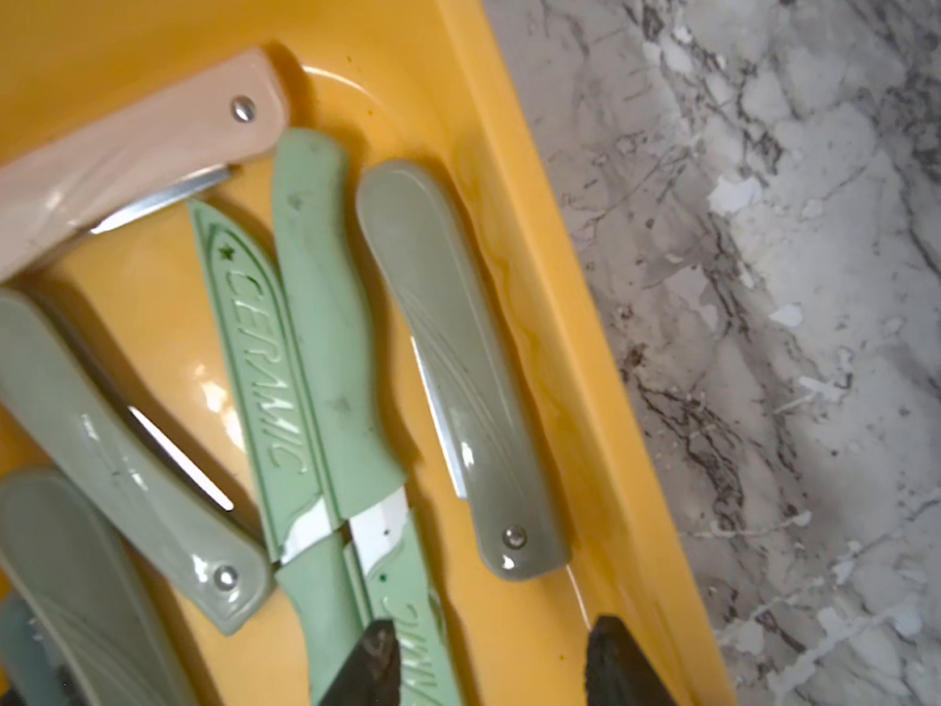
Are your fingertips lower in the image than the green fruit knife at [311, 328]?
yes
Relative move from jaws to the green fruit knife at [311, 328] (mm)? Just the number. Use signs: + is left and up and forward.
39, 36, 48
